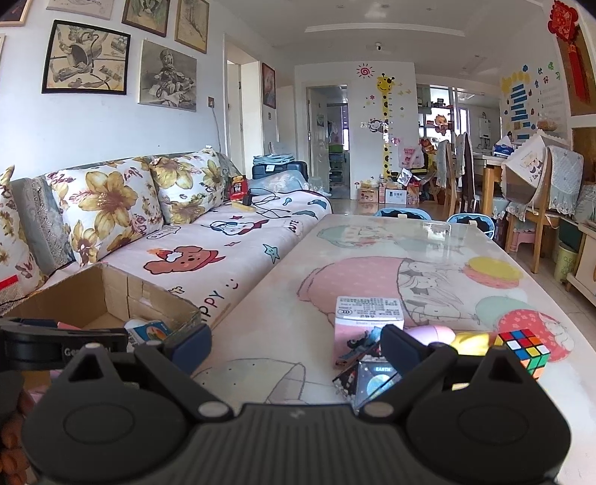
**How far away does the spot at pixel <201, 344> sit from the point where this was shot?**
104 millimeters

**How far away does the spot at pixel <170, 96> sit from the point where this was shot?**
1401 millimeters

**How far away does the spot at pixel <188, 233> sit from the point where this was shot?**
1087 millimeters

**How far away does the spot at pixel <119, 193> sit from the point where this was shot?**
843 millimeters

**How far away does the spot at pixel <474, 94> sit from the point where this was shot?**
3628 millimeters

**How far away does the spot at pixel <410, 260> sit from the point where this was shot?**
546 millimeters

